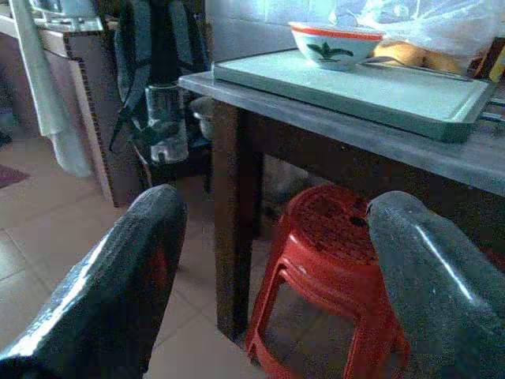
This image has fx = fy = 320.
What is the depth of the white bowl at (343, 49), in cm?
49.4
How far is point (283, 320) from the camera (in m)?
0.91
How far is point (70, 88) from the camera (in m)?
1.14
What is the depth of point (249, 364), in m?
0.83
